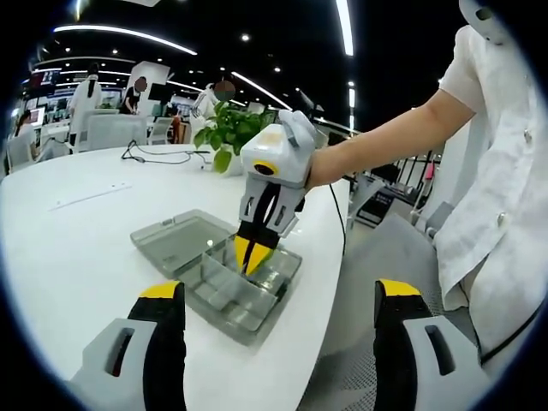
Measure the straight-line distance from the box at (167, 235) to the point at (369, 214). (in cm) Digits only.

303

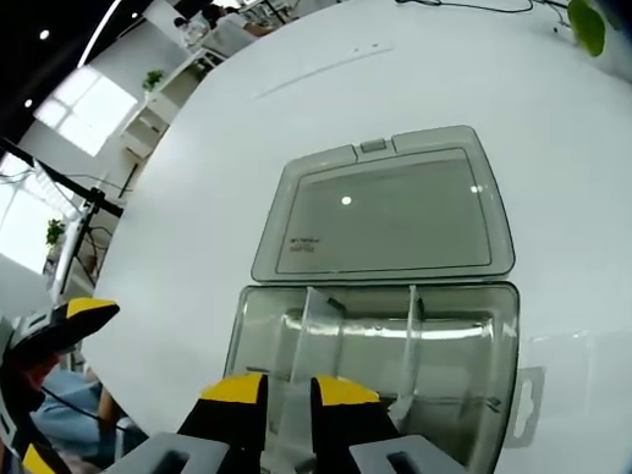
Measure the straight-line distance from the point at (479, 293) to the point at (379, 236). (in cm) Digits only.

7

